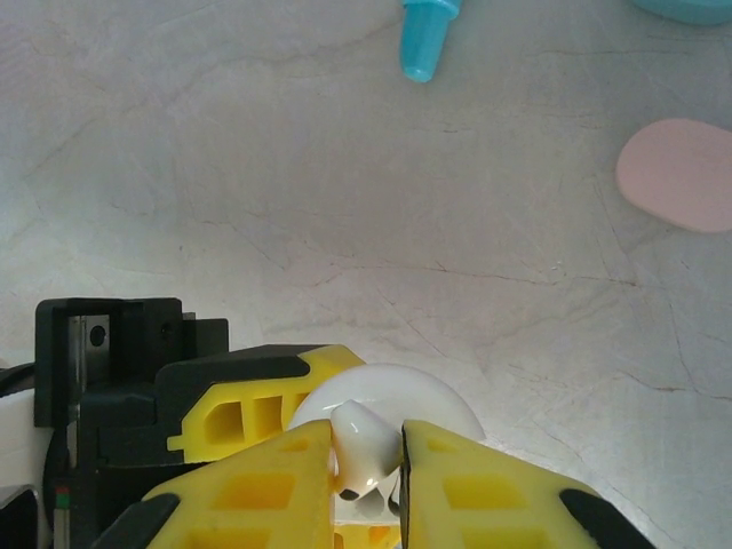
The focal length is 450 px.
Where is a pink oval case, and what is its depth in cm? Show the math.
Location: (681, 174)
Opposite edges: (673, 119), (673, 223)
Size in the image = 223 - 119 = 104 px
Physical size: about 4.5 cm
Depth = focal length * physical size / size in the image = 450 * 4.5 / 104 = 19.5 cm
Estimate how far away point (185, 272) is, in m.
0.357
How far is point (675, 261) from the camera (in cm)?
21.4
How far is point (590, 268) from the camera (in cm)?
23.1
